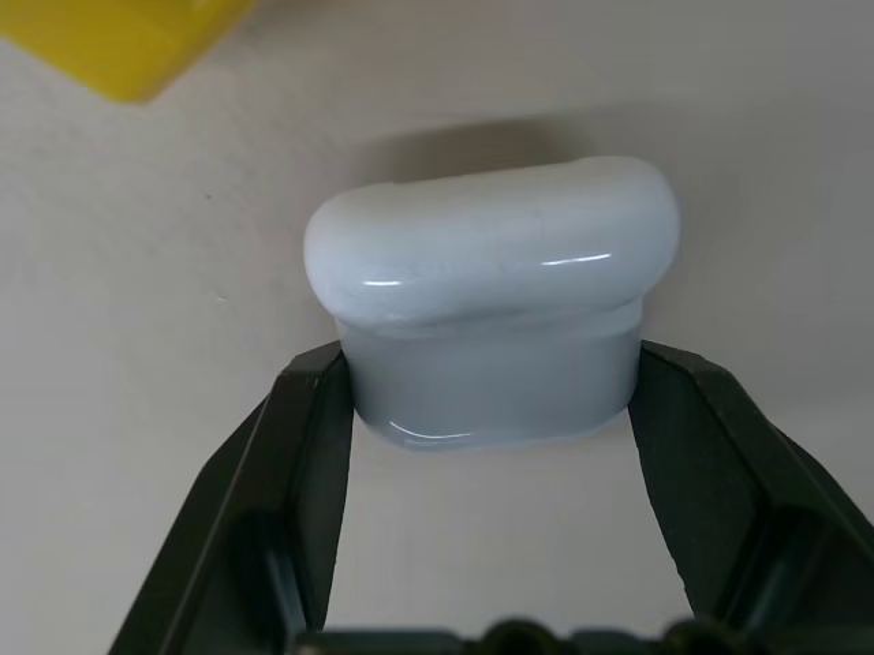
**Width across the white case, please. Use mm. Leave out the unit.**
47

